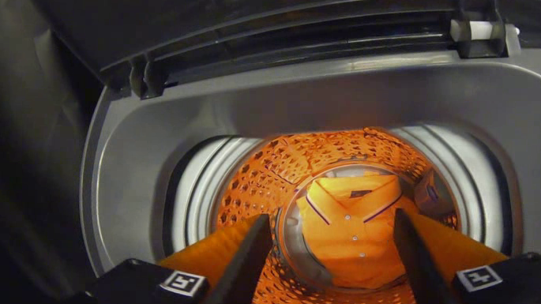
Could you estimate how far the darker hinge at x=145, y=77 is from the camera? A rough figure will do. 17 centimetres.
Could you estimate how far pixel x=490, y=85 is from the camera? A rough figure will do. 9 centimetres.
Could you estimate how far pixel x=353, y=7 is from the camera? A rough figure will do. 10 centimetres.
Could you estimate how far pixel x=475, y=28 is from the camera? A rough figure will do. 8 centimetres.
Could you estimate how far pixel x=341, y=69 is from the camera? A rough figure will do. 12 centimetres.
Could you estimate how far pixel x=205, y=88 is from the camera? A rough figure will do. 16 centimetres.
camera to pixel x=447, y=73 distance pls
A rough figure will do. 10 centimetres.
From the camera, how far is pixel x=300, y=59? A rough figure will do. 13 centimetres.
